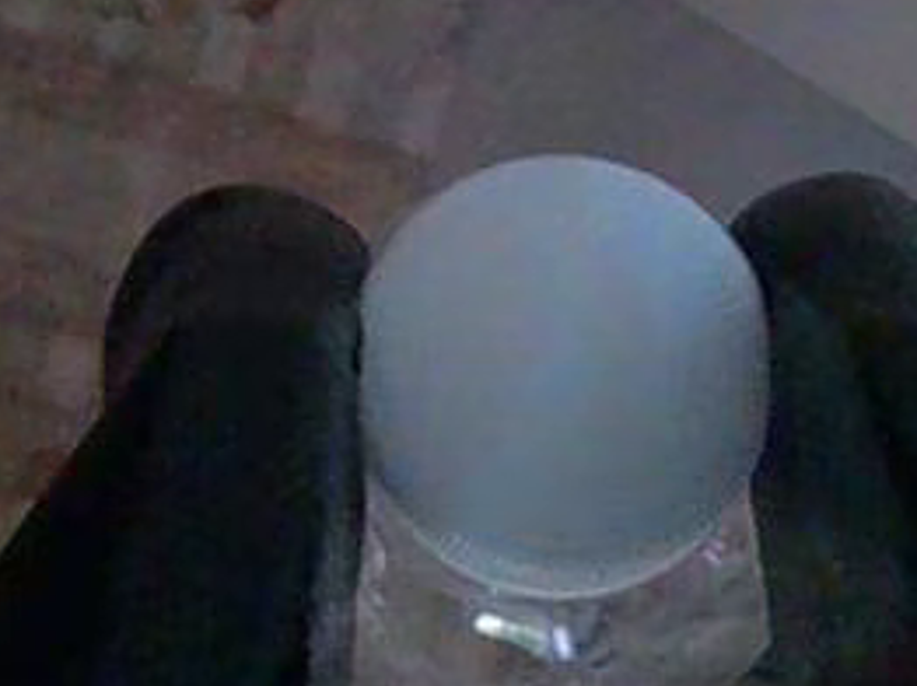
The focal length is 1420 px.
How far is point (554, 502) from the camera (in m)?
0.084
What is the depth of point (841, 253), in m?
0.088
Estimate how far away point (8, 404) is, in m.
0.674
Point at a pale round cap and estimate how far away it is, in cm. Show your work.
Location: (565, 376)
Opposite edges: (563, 159), (563, 593)
Size in the image = 593 - 159 = 434 px
Actual size ≈ 2.8 cm
Distance = focal length × actual size / size in the image = 1420 × 2.8 / 434 = 9.2 cm
